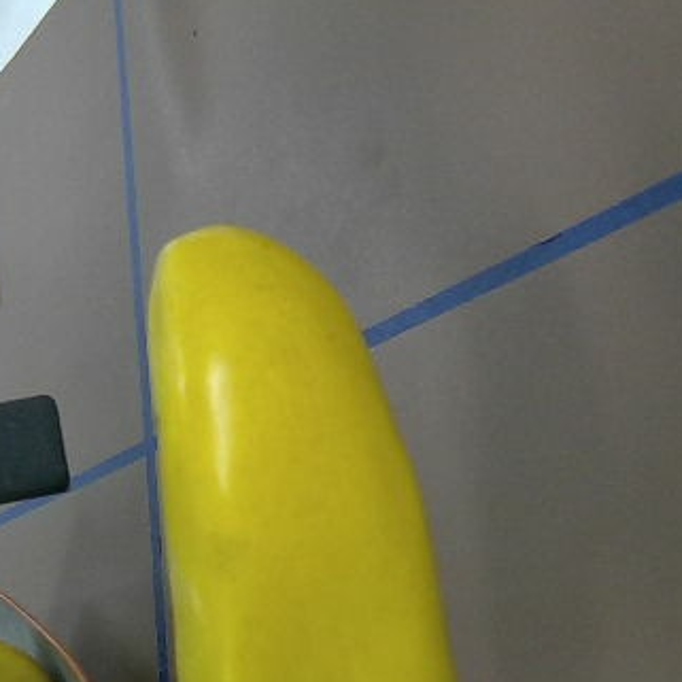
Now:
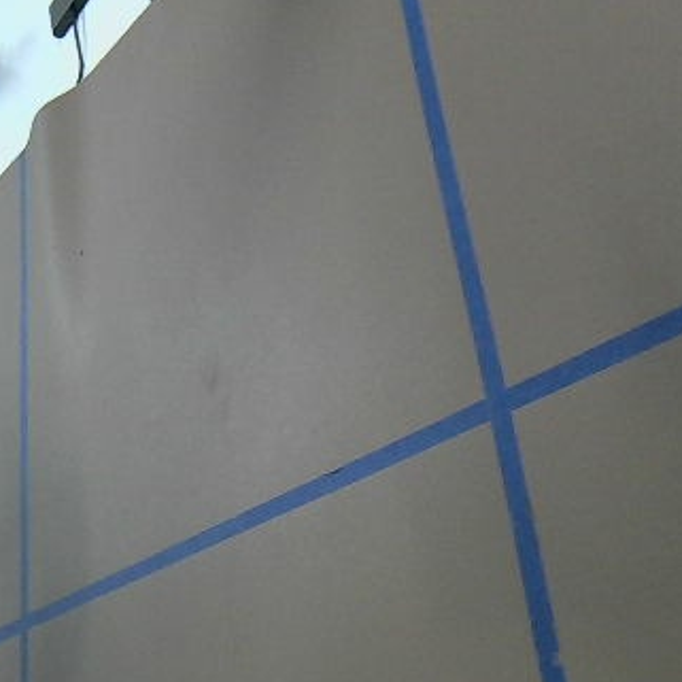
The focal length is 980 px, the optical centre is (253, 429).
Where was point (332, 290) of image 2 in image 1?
[542, 23]
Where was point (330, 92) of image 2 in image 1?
out of view
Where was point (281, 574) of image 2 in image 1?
[479, 364]
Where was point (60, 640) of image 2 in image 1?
hidden
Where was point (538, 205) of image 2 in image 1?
out of view
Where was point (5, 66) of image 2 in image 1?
out of view
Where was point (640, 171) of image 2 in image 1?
out of view
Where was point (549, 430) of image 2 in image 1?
out of view
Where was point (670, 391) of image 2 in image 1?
out of view
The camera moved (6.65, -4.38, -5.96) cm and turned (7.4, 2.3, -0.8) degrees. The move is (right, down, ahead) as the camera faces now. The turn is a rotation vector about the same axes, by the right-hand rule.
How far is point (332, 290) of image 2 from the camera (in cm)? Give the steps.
Same point in image 1: (542, 23)
Lens distortion: small
Without the rotation = (542, 23) rotated by (-7.4, -2.3, 0.8) degrees = (493, 171)
Parallax in x = 493 - 332 = 161 px
Pixels from centre = 493 - 253 = 240 px
Depth = (focal length * move right - pixels from centre * move ahead) / parallax = (980 * 6.65 - 240 * (-5.96)) / 161 = (6517 - (-1430.4)) / 161 = 7947.4 / 161 = 49.4 cm
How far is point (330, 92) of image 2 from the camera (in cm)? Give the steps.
Same point in image 1: out of view, so can't triangulate
Estimated depth ~ 52.2 cm
